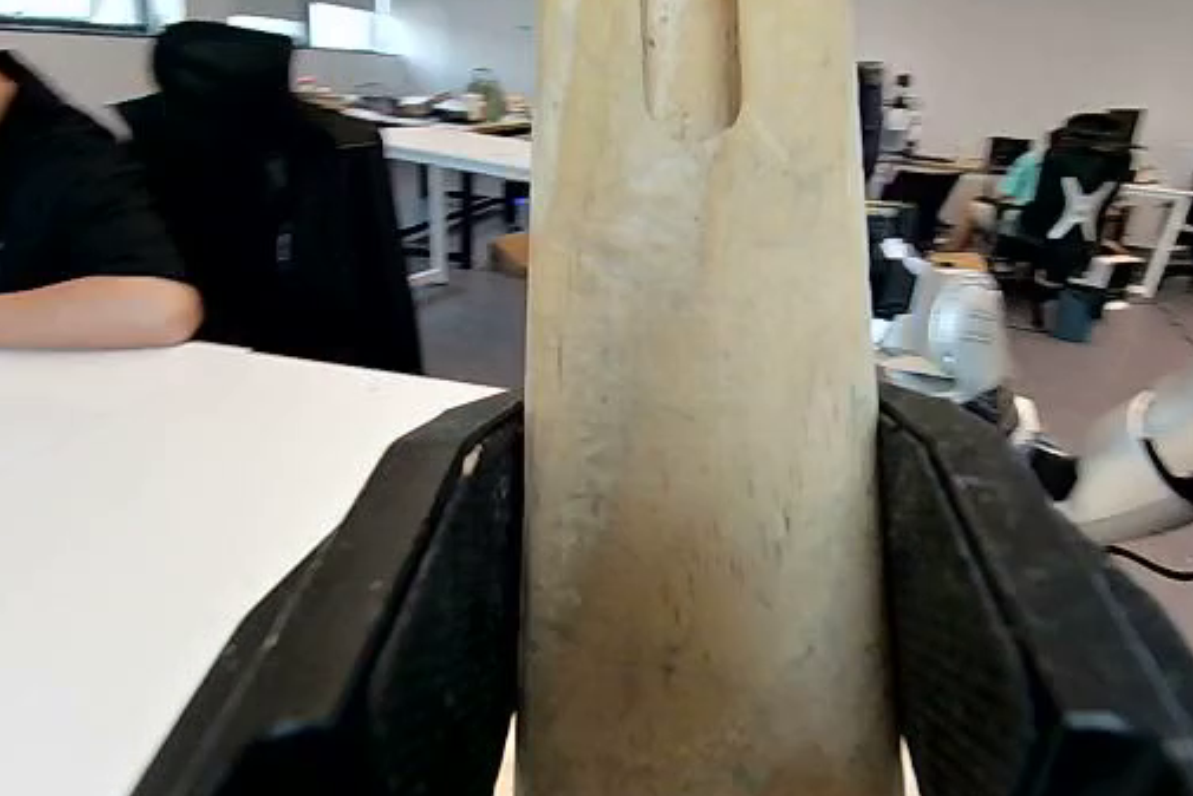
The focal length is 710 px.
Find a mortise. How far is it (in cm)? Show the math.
Location: (690, 24)
Endpoints: (644, 11), (736, 9)
Size in pixels = sqrt((736 - 644)^2 + (11 - 9)^2) = 92 px
Physical size ≈ 1.1 cm
Distance = focal length * physical size / size in pixels = 710 * 1.1 / 92 = 8.5 cm
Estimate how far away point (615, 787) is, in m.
0.072
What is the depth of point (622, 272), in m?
0.080
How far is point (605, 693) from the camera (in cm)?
7.3
